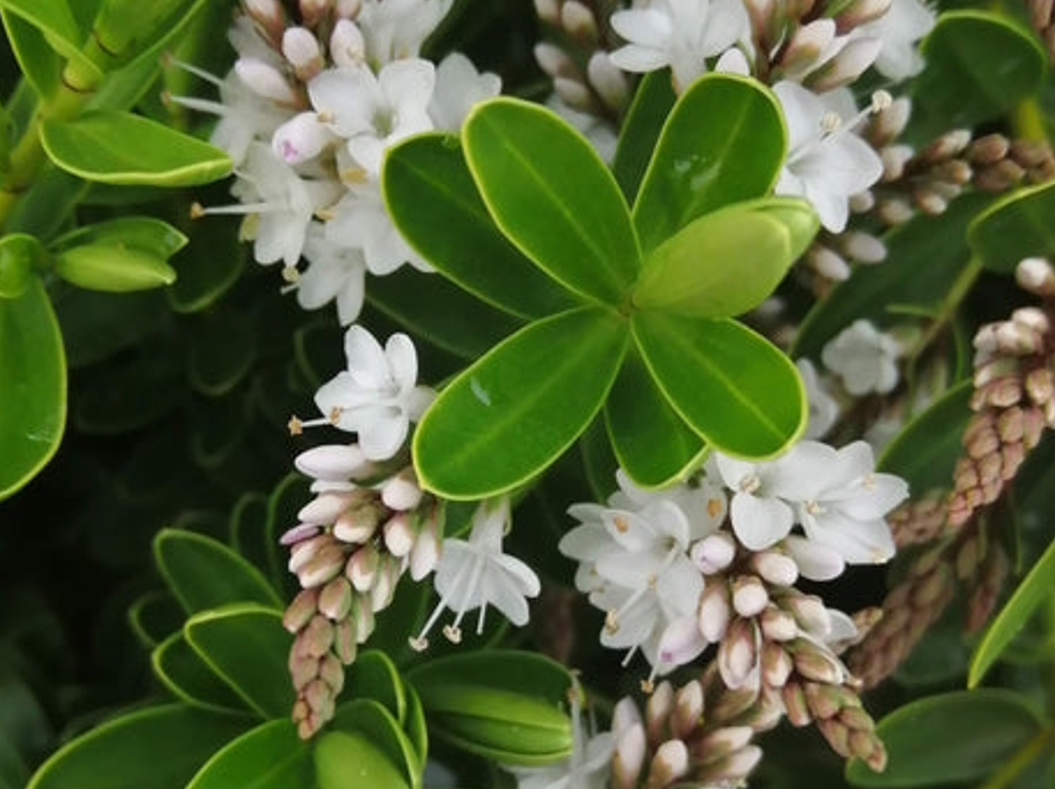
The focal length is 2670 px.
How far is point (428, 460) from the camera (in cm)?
31.0
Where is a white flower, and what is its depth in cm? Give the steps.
Location: (481, 575)
Opposite edges: (455, 640), (506, 497)
Size in pixels = sqrt((506 - 455)**2 + (640 - 497)**2) = 152 px
True size ~ 2.0 cm
Distance from the camera = focal length * true size / size in pixels = 2670 * 2.0 / 152 = 35.1 cm
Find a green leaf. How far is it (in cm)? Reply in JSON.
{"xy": [125, 771], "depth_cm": 36.4}
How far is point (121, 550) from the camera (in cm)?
45.1
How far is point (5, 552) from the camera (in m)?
0.46
